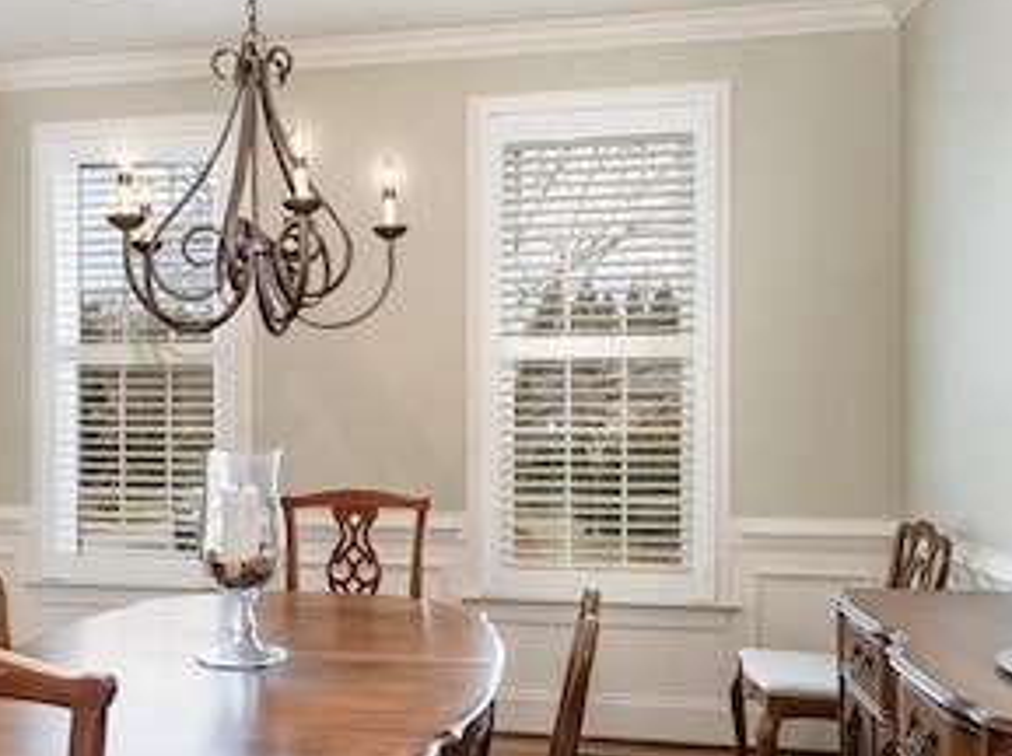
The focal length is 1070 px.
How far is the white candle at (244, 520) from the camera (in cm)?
215.0
